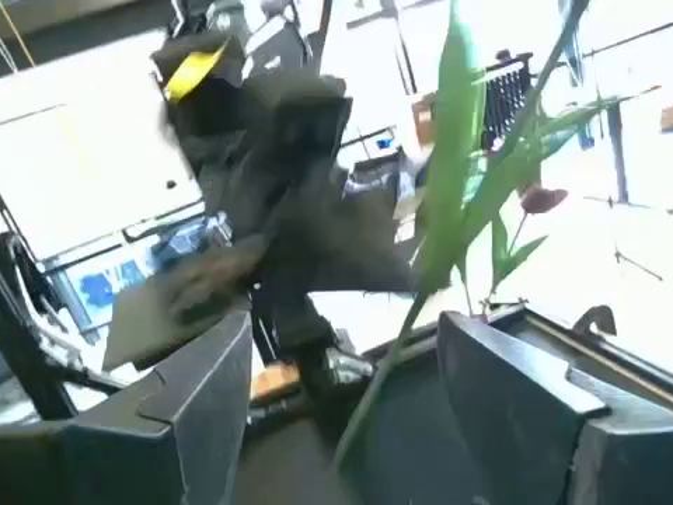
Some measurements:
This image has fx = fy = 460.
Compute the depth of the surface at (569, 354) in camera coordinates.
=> 676 mm.
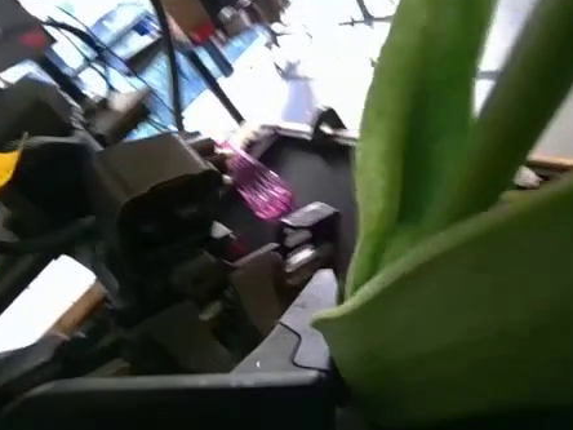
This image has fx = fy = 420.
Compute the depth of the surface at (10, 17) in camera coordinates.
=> 1003 mm.
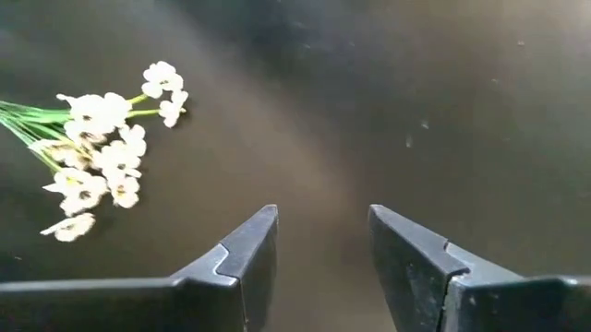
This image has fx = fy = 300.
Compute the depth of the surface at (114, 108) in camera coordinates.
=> 287 mm.
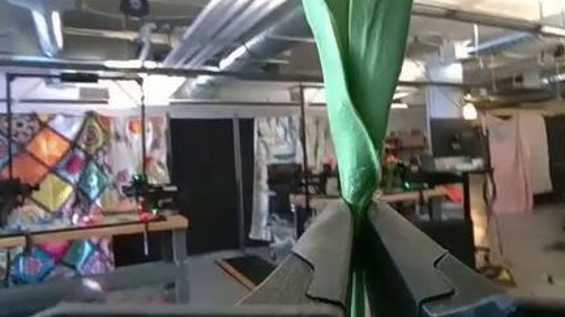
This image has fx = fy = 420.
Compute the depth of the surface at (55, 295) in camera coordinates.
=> 2494 mm.
